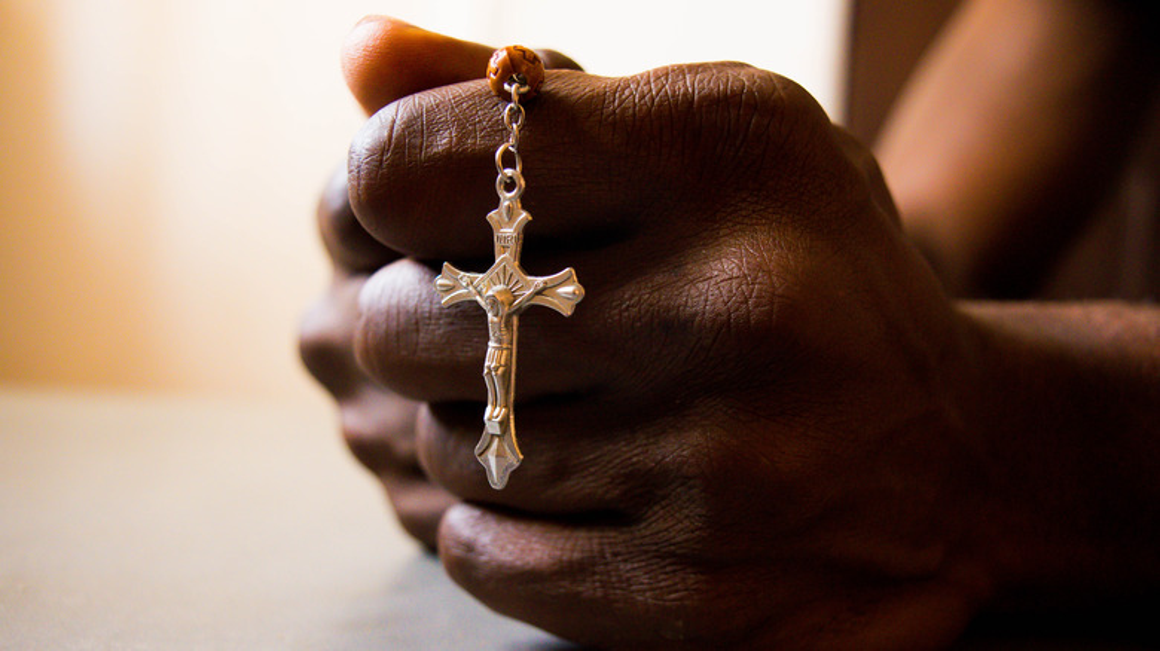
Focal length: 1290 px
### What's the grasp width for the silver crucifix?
Around 0.016 m across.

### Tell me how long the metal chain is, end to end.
around 0.015 m

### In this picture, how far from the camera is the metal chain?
Roughly 0.155 m.

